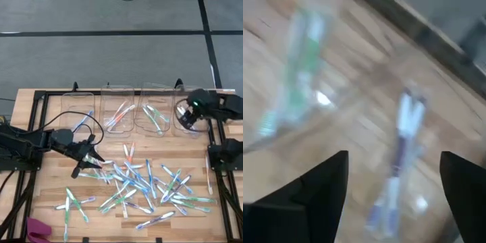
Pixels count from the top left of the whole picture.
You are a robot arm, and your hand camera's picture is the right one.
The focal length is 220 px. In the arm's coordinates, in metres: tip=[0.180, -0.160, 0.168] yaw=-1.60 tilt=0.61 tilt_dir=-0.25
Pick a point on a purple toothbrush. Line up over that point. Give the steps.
Purple toothbrush: at (401, 148)
Spot straight below the gripper: (360, 168)
Error right in the image ~ 0.056 m
Error up in the image ~ 0.027 m
Image right, in the arm's axes = (cos(yaw), sin(yaw)) = (cos(-1.60), sin(-1.60)) = (-0.029, -1.000)
Image up, in the arm's axes = (-sin(yaw), cos(yaw)) = (1.000, -0.029)
Move = error right * image right + error up * image up = 0.056 * (-0.029, -1.000) + 0.027 * (1.000, -0.029) = (0.025, -0.057) m
Goal = tip + move = (0.180, -0.160) + (0.025, -0.057) = (0.205, -0.217) m
Distance to move = sqrt(0.025**2 + (-0.057)**2) = 0.062 m
Lined up before moving (within 0.02 m)? 0.062 >= 0.02, so no
